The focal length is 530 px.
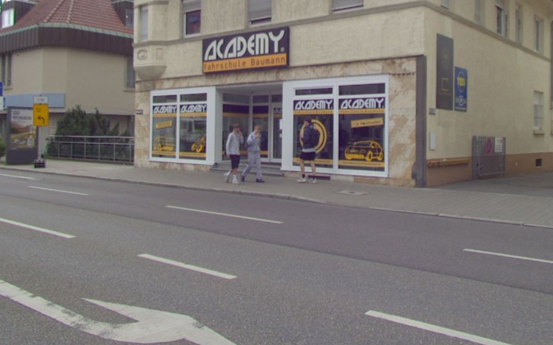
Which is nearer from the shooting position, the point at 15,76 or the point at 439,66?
the point at 439,66

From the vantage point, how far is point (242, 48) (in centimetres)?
1768

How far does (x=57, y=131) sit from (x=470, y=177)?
27.3 m

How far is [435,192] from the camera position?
13279mm

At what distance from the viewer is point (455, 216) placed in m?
10.2

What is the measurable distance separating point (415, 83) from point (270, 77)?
498cm

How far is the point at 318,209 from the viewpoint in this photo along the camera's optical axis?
11043 mm

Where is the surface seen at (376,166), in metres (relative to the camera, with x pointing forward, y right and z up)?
(14.72, 2.75, 0.18)

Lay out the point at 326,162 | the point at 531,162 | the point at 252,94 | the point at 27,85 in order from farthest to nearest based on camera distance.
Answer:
1. the point at 27,85
2. the point at 531,162
3. the point at 252,94
4. the point at 326,162

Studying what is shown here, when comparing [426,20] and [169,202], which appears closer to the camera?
[169,202]

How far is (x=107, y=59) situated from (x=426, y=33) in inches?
1066

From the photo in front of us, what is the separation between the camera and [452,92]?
15.0 metres

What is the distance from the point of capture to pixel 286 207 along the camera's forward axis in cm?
1114

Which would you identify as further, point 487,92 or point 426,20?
point 487,92

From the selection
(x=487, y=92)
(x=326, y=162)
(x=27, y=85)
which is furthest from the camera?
(x=27, y=85)

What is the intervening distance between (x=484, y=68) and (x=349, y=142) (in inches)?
203

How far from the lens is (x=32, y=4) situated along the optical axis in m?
40.6

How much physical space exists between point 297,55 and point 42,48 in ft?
76.2

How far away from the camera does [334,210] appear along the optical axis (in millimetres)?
11046

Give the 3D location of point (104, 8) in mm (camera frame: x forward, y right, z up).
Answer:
(37583, -12444, 11528)

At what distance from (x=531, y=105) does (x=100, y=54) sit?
2645 cm

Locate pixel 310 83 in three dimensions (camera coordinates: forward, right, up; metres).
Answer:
(15.99, 1.04, 2.63)

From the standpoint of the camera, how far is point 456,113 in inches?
606
